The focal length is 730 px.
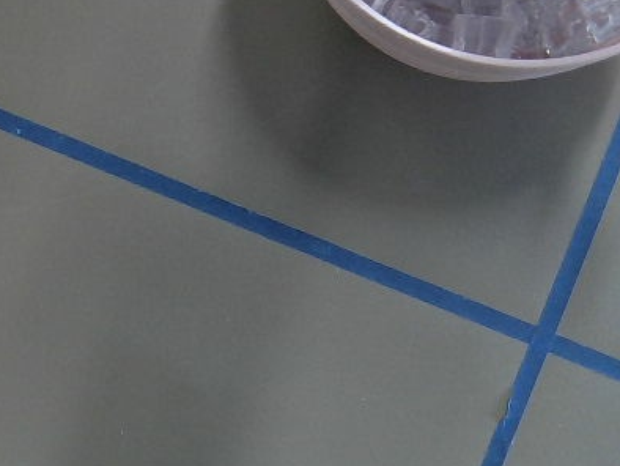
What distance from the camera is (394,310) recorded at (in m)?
0.37

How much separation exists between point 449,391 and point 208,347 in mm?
124

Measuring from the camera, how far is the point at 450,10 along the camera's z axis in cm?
33.7

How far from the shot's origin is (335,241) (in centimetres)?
37.3

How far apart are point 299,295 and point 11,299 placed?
0.481 ft

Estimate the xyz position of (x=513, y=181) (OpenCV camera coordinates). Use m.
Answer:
(0.104, -0.026, 0.380)

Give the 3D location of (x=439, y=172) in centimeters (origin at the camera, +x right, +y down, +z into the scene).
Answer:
(6.6, -3.1, 37.9)

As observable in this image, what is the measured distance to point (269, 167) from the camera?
1.232 ft

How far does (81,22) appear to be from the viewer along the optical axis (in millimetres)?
380

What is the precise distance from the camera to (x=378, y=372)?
1.201ft

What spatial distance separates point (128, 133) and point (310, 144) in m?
0.09

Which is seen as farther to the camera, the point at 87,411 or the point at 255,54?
the point at 255,54

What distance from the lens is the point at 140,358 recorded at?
0.36 metres

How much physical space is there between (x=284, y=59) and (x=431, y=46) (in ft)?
0.36

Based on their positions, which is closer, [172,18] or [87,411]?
[87,411]

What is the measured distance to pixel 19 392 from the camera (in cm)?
35.6

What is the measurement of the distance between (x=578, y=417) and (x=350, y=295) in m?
0.13

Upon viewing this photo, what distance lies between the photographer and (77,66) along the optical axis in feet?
1.24

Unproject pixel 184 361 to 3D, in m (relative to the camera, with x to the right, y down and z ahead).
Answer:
(-0.063, 0.065, 0.362)

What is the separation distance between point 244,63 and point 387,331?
15.6cm
